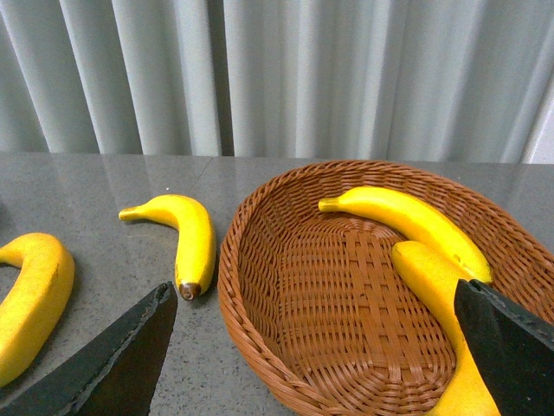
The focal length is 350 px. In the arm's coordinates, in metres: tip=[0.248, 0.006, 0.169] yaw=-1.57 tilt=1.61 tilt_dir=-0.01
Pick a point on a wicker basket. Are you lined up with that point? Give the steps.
Wicker basket: pixel (324, 320)
Spot straight below the gripper: below the picture
Gap right in the picture ≈ 0.026 m
Gap up in the picture ≈ 0.129 m
Picture right, in the arm's axes = (cos(yaw), sin(yaw)) = (cos(-1.57), sin(-1.57)) = (0.001, -1.000)
Picture up, in the arm's axes = (-sin(yaw), cos(yaw)) = (1.000, 0.001)
Move = gap right × picture right + gap up × picture up = 0.026 × (0.001, -1.000) + 0.129 × (1.000, 0.001) = (0.129, -0.026) m
Goal = tip + move = (0.248, 0.006) + (0.129, -0.026) = (0.377, -0.020) m
Length of the move = √(0.129² + (-0.026)²) = 0.132 m
Lined up (within 0.02 m)? 0.132 ≥ 0.02, so no
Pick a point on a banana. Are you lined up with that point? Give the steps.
Banana: pixel (31, 309)
Spot straight below the gripper: below the picture
Gap right in the picture ≈ -0.201 m
Gap up in the picture ≈ 0.120 m
Picture right, in the arm's axes = (cos(yaw), sin(yaw)) = (cos(-1.57), sin(-1.57)) = (0.001, -1.000)
Picture up, in the arm's axes = (-sin(yaw), cos(yaw)) = (1.000, 0.001)
Move = gap right × picture right + gap up × picture up = -0.201 × (0.001, -1.000) + 0.120 × (1.000, 0.001) = (0.120, 0.201) m
Goal = tip + move = (0.248, 0.006) + (0.120, 0.201) = (0.368, 0.207) m
Length of the move = √(0.120² + 0.201²) = 0.234 m
Lined up (within 0.02 m)? 0.234 ≥ 0.02, so no
